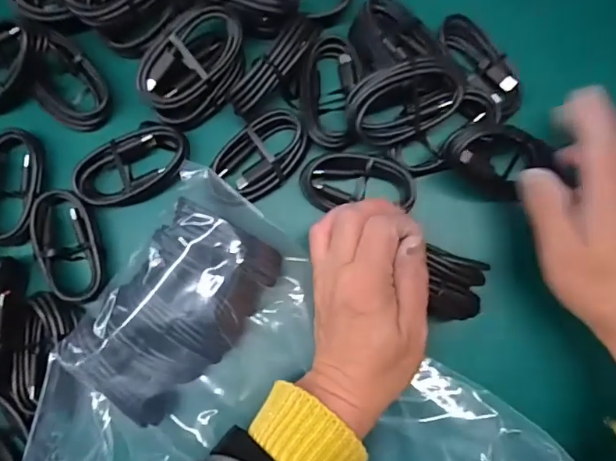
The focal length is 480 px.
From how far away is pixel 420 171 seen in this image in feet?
1.010

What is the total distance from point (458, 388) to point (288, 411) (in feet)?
0.369

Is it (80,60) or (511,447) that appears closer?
(511,447)

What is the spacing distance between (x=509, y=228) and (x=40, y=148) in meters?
0.330

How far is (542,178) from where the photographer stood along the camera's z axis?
0.274m

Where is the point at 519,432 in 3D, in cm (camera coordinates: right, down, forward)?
(12.3, 11.7, 28.0)

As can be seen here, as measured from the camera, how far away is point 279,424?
255 mm

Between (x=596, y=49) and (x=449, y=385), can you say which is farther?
(x=596, y=49)

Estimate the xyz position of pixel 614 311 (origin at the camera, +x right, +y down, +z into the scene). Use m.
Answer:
(0.160, 0.042, 0.253)

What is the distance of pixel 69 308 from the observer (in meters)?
0.310

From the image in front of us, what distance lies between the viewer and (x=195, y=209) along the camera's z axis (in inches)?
10.91

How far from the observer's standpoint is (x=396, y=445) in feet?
1.021

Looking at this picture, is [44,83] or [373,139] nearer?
[373,139]

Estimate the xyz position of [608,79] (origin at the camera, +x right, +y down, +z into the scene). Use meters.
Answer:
(0.238, -0.120, 0.382)

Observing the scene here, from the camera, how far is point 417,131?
297mm

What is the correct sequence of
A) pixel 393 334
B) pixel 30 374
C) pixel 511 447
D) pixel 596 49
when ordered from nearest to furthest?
pixel 393 334, pixel 511 447, pixel 30 374, pixel 596 49

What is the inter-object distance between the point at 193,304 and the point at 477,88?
0.225 meters

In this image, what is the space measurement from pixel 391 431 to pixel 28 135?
0.310 m

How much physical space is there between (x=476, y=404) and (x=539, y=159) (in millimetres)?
163

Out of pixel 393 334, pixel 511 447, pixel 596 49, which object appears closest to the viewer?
pixel 393 334

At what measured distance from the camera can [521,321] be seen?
33.8cm

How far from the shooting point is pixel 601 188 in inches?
10.15

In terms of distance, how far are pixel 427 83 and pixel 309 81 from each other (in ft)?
0.248
